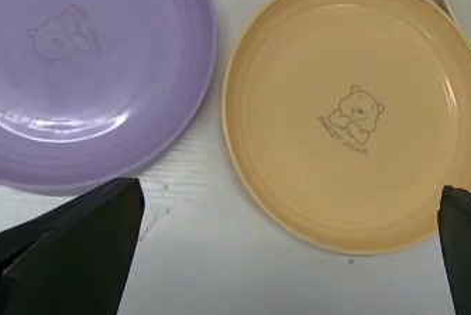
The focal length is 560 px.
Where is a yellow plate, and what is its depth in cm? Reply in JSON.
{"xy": [357, 108], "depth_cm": 40.6}
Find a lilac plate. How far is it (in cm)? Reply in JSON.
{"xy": [47, 28], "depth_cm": 35.7}
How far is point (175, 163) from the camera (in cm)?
37.1
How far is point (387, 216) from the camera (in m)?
0.399
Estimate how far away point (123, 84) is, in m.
0.366
